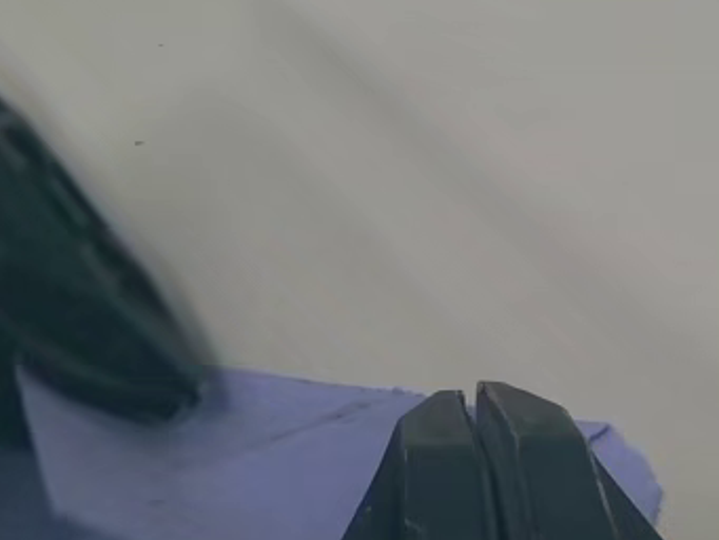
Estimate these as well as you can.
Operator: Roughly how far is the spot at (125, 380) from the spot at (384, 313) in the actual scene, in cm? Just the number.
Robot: 4.1
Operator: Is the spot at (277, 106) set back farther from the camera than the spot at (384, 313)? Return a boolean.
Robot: true
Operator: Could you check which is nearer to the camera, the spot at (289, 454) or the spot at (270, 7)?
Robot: spot at (289, 454)
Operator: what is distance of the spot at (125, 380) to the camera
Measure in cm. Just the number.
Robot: 9.5
